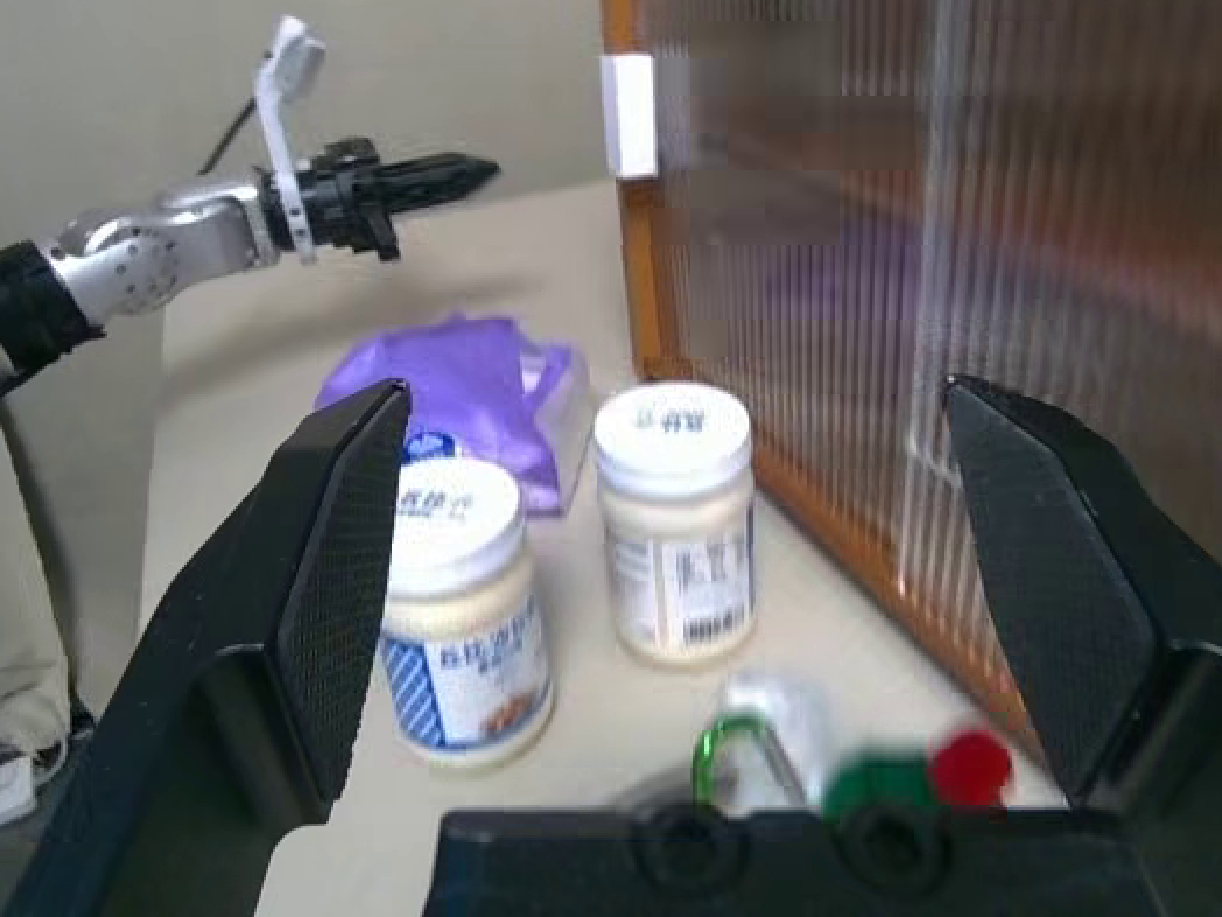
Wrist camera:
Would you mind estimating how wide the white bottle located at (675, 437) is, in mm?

49

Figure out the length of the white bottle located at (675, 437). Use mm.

102

